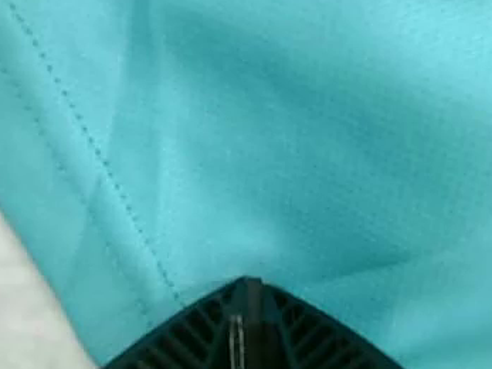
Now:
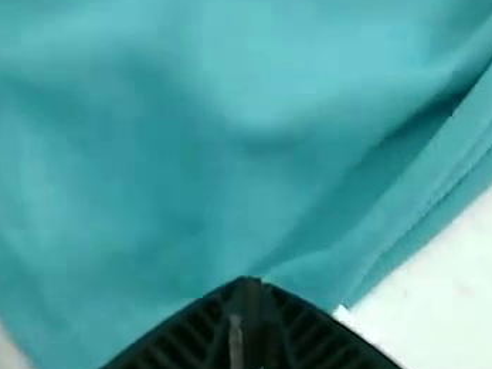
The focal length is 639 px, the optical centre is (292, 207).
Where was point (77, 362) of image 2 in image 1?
out of view
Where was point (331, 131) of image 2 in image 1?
out of view
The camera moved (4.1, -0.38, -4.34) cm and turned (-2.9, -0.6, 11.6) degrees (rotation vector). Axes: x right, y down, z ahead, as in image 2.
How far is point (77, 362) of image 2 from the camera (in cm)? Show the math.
Same point in image 1: out of view, so can't triangulate
Estimated depth ~ 17.1 cm
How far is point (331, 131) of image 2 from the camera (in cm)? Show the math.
Same point in image 1: out of view, so can't triangulate
Estimated depth ~ 15.2 cm
